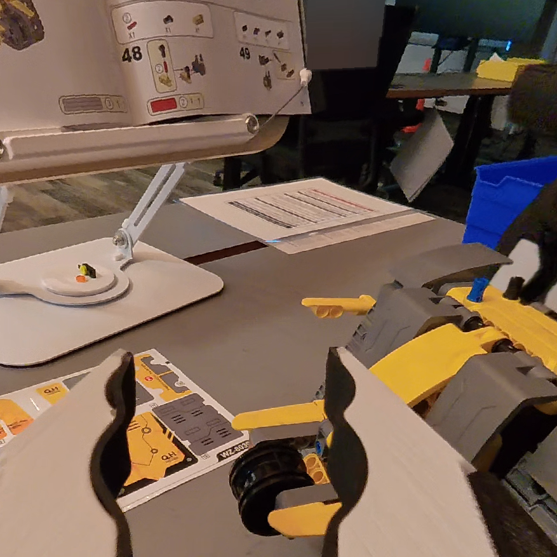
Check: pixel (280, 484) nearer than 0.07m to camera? no
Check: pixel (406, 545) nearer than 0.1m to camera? yes
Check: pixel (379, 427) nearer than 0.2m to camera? yes
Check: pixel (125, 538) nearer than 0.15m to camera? yes
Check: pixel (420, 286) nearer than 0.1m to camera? no
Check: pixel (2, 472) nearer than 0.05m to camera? no
